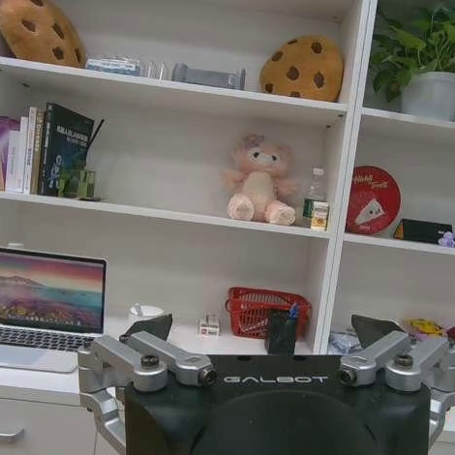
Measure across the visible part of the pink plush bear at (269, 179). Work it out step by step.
Real size ≈ 22.4 cm
Opposite edges: (222, 175), (296, 182)
Size in the image = sqrt((296 - 222)^2 + (182 - 175)^2) = 74 px
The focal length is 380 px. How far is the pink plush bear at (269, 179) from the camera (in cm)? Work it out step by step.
Depth = focal length * real size / size in the image = 380 * 22.4 / 74 = 115.0 cm
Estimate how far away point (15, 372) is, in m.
0.744
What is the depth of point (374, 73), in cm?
117.6
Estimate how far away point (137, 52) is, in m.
1.201
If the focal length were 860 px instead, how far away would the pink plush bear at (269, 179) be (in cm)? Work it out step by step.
Depth = focal length * real size / size in the image = 860 * 22.4 / 74 = 260.3 cm
